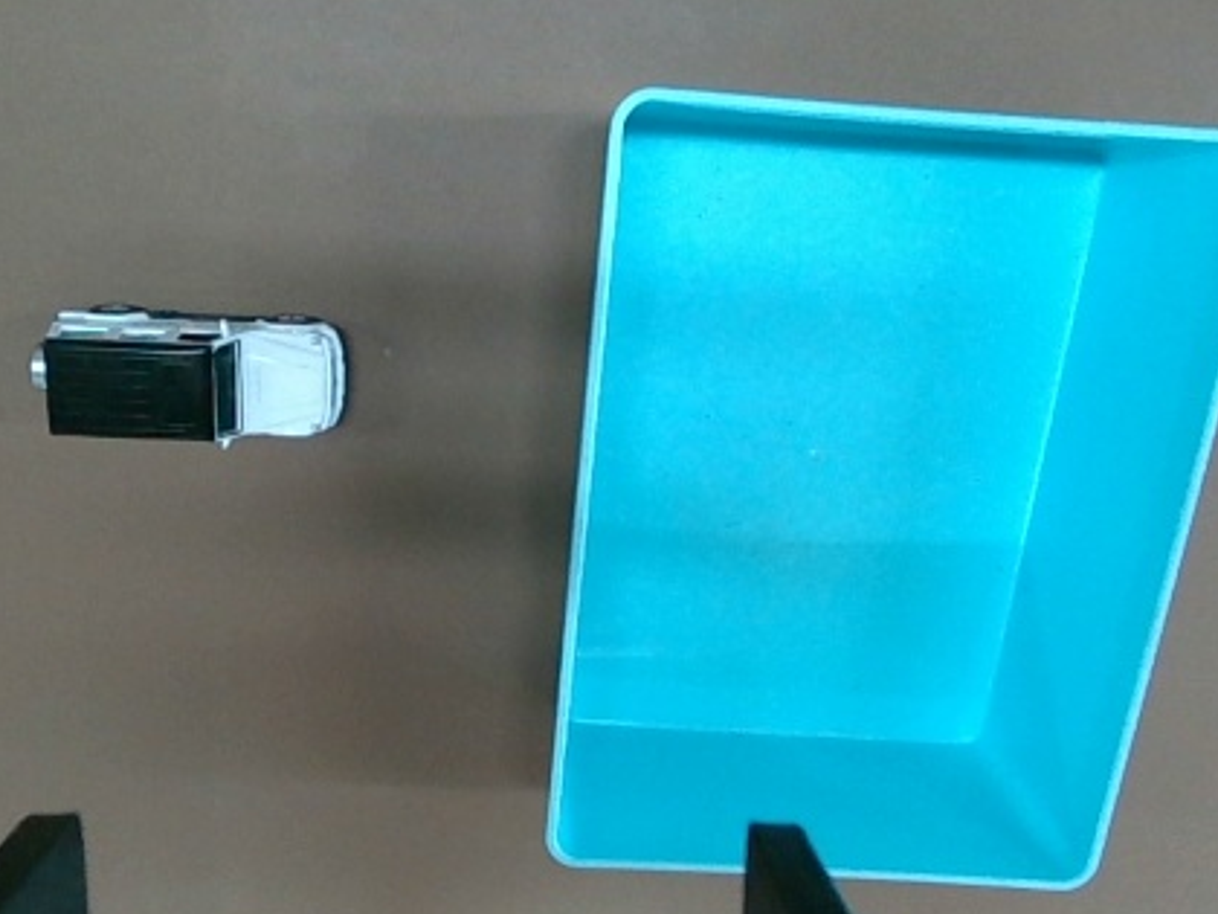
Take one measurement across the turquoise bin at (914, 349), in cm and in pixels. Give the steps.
True size: about 25.0 cm
Edge pixels: (582, 467), (1186, 523)
Size in the image = sqrt((1186 - 582)^2 + (523 - 467)^2) = 607 px
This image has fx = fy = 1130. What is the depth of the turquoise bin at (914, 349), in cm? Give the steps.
Depth = focal length * true size / size in the image = 1130 * 25.0 / 607 = 46.5 cm
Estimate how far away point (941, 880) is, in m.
0.479
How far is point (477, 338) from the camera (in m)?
0.514
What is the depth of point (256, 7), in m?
0.472
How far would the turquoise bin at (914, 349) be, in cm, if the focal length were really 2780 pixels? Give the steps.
Depth = focal length * true size / size in the image = 2780 * 25.0 / 607 = 114.5 cm
